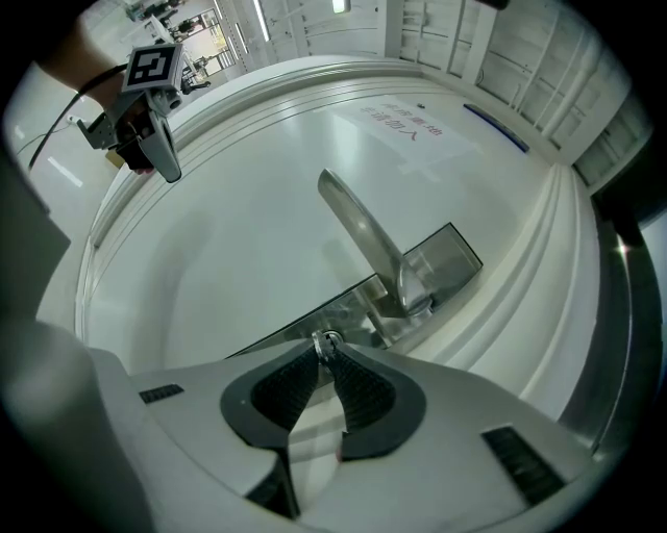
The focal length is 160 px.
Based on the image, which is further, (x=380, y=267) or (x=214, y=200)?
(x=214, y=200)

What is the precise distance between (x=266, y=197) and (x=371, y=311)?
0.691 feet

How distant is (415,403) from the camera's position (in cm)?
4.2

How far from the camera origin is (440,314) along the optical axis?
14.1cm

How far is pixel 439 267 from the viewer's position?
157mm

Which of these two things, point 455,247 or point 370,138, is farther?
point 370,138

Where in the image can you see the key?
(327, 340)

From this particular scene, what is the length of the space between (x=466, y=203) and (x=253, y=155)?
387 mm

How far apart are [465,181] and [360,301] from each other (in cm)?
26.9

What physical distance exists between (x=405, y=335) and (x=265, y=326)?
14.4 centimetres

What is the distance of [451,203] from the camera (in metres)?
0.187

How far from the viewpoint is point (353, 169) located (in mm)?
217

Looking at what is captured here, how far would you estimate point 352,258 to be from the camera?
6.78 inches

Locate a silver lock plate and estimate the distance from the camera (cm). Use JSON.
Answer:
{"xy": [443, 260], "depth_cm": 15.9}

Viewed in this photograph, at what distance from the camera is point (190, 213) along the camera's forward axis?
0.732 feet

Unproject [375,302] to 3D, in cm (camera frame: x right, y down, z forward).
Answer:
(4.1, 3.6, 14.7)

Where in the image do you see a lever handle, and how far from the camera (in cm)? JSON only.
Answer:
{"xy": [359, 229], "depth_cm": 10.8}

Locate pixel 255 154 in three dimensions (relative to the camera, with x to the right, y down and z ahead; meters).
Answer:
(-0.153, -0.221, 0.256)

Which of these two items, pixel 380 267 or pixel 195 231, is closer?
pixel 380 267

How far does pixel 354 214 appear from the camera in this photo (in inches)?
4.27
